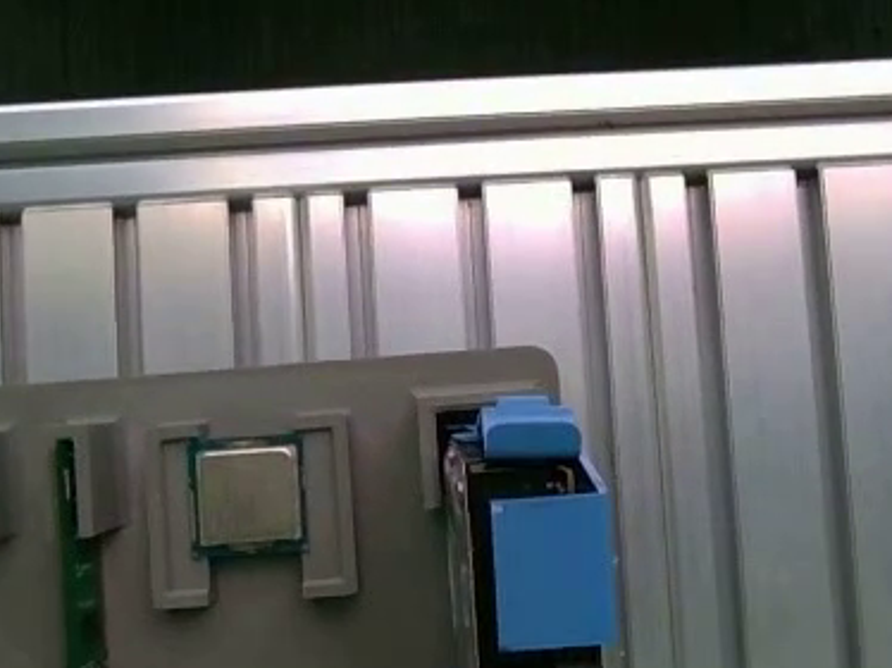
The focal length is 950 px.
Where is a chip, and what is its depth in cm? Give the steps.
Position in the image: (249, 497)
Opposite edges: (245, 442), (250, 549)
Span in pixels = √((250 - 245)² + (549 - 442)²) = 107 px
Physical span ≈ 3.4 cm
Depth = focal length × physical span / span in pixels = 950 × 3.4 / 107 = 30.2 cm
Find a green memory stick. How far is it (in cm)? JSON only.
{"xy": [77, 657], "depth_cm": 28.3}
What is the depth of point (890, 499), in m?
0.32
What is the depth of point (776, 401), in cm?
32.4
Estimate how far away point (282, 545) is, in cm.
29.7
